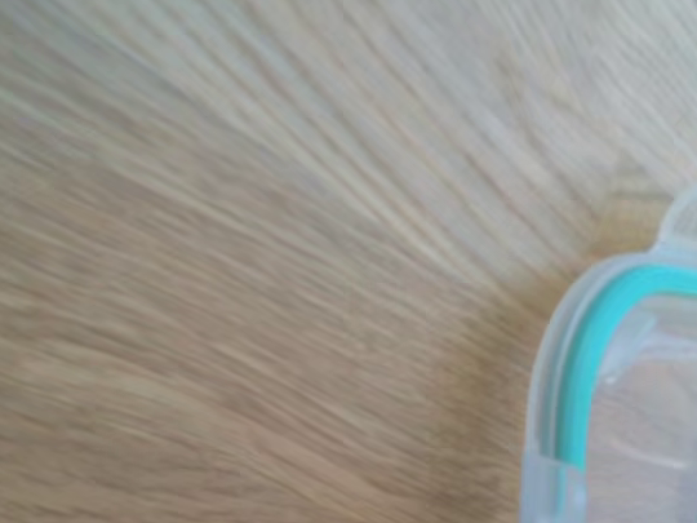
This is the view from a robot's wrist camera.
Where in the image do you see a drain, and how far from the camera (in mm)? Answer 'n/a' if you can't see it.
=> n/a
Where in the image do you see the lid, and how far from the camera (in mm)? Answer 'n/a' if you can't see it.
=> (653, 430), 197 millimeters
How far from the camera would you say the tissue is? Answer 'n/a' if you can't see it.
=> n/a
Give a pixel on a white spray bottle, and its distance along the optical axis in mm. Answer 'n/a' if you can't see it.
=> n/a
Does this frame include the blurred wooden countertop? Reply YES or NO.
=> YES.
